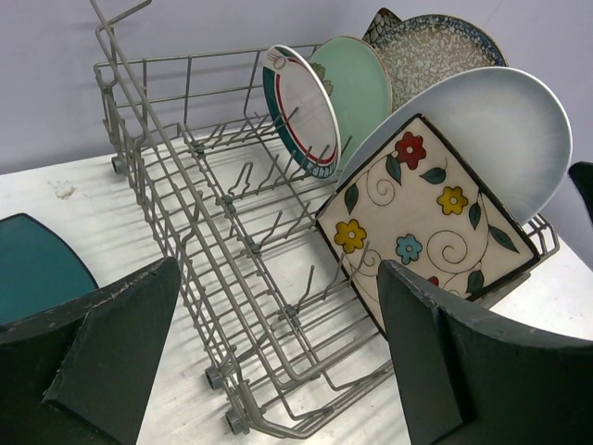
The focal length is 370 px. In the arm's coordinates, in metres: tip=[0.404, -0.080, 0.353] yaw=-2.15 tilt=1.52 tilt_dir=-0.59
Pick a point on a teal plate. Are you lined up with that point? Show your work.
Teal plate: pixel (44, 275)
Going straight down, the gripper lands at: (206, 408)
Offset right in the image ≈ -0.211 m
Offset up in the image ≈ 0.127 m
Image right, in the arm's axes = (cos(yaw), sin(yaw)) = (cos(-2.15), sin(-2.15)) = (-0.547, -0.837)
Image up, in the arm's axes = (-sin(yaw), cos(yaw)) = (0.837, -0.547)
Move = offset right · image right + offset up · image up = -0.211 · (-0.547, -0.837) + 0.127 · (0.837, -0.547) = (0.222, 0.107) m
Target = tip + move = (0.404, -0.080) + (0.222, 0.107) = (0.626, 0.027) m
Length of the move = √(0.222² + 0.107²) = 0.246 m
Lined up (within 0.02 m)? 0.246 ≥ 0.02, so no
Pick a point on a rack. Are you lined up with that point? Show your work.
Rack: pixel (297, 351)
Going straight down, the gripper lands at: (206, 408)
Offset right in the image ≈ 0.106 m
Offset up in the image ≈ 0.070 m
Image right, in the arm's axes = (cos(yaw), sin(yaw)) = (cos(-2.15), sin(-2.15)) = (-0.547, -0.837)
Image up, in the arm's axes = (-sin(yaw), cos(yaw)) = (0.837, -0.547)
Move = offset right · image right + offset up · image up = 0.106 · (-0.547, -0.837) + 0.070 · (0.837, -0.547) = (0.001, -0.127) m
Target = tip + move = (0.404, -0.080) + (0.001, -0.127) = (0.405, -0.207) m
Length of the move = √(0.001² + (-0.127)²) = 0.127 m
Lined up (within 0.02 m)? 0.127 ≥ 0.02, so no
